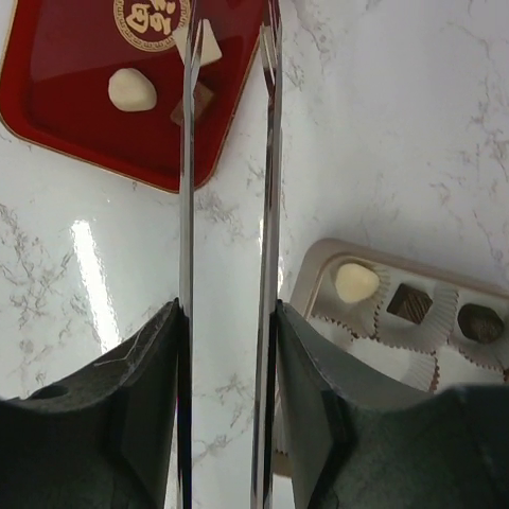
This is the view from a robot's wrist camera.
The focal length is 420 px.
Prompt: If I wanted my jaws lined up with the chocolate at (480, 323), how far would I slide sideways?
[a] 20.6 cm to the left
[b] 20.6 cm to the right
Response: b

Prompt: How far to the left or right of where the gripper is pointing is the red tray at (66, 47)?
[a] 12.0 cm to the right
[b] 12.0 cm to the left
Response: b

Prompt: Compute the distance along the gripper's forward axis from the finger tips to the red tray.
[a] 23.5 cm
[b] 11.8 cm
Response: a

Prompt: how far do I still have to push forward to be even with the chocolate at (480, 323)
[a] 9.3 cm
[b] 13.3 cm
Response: a

